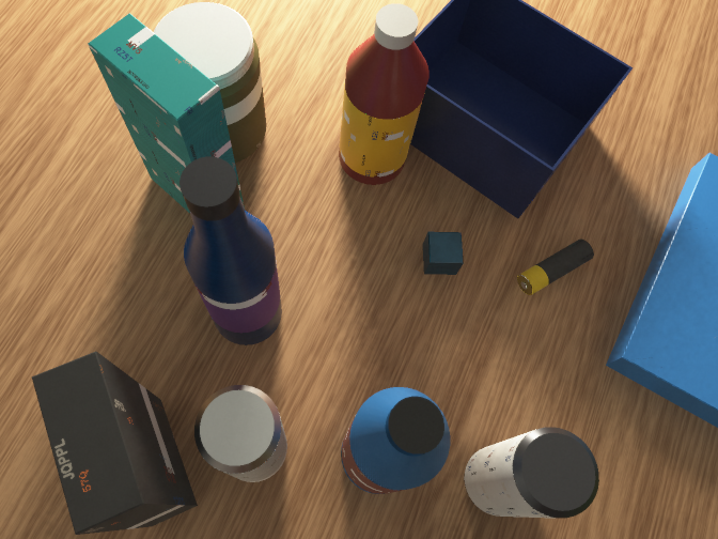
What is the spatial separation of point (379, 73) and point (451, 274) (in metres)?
0.194

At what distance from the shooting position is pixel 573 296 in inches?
22.34

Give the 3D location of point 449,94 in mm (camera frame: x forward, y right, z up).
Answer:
(634, 92, 178)

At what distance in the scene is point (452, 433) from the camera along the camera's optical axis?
0.515m

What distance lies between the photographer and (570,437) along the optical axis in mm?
387

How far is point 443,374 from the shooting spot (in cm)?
53.2

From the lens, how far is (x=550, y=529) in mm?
494

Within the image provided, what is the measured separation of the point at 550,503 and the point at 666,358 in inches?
8.39

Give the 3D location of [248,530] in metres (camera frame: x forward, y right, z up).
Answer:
(0.475, -0.086, -0.202)

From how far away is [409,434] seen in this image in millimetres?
327

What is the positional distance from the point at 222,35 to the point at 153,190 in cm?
16.4

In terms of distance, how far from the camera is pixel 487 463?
1.441 ft

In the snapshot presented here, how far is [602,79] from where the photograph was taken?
1.904ft

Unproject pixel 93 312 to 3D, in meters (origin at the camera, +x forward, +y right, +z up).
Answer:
(0.527, -0.230, -0.037)

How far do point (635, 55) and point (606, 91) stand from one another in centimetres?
12.6

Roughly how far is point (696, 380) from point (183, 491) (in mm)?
414

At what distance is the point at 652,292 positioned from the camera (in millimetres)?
541

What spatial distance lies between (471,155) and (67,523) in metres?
0.451
